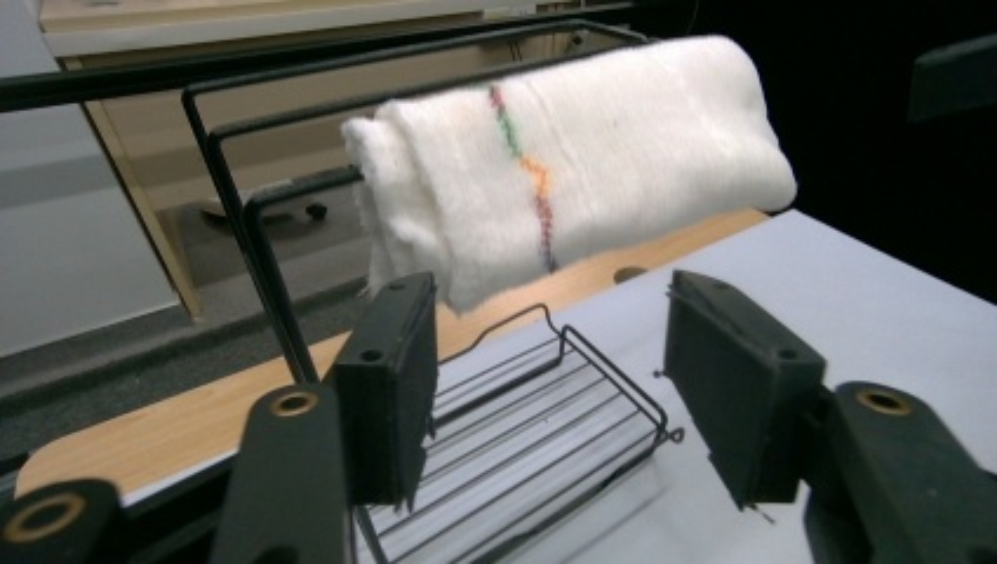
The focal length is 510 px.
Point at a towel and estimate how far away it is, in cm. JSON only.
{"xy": [589, 165], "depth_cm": 14.3}
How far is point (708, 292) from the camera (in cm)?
9.2
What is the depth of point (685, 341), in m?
0.10
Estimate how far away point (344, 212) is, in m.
1.81
